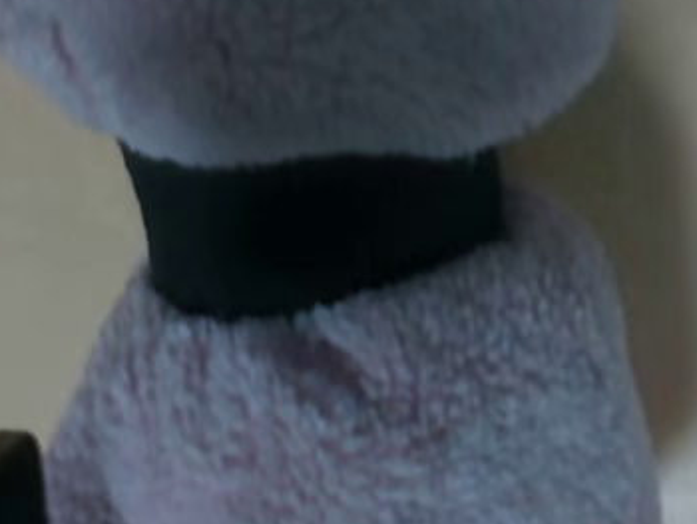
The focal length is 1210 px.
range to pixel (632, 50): 212 millimetres.
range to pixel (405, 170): 149 millimetres.
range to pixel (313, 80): 133 millimetres.
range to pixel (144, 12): 130 millimetres.
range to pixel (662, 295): 229 millimetres.
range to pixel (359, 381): 152 millimetres.
